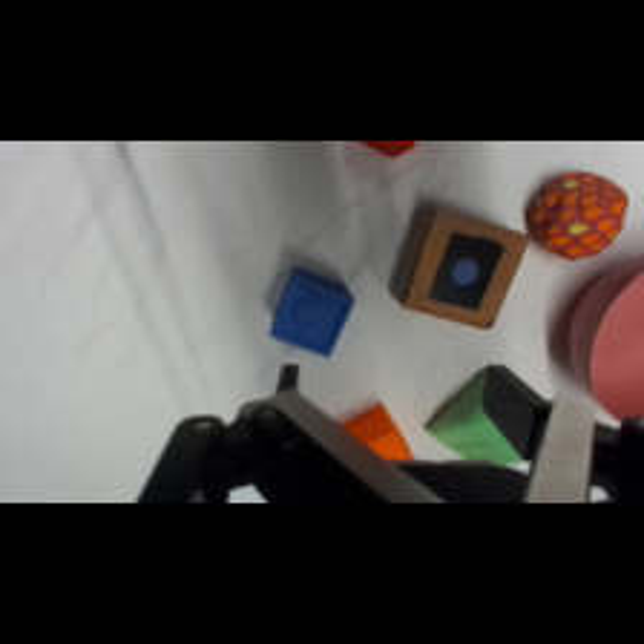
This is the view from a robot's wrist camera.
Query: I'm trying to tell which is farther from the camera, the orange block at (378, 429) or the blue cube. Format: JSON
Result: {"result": "orange block"}
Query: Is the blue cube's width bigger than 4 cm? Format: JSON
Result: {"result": true}
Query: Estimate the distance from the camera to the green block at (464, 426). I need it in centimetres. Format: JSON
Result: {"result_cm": 34.4}
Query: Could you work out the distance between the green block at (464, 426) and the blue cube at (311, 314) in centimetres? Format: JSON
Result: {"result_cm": 19.2}
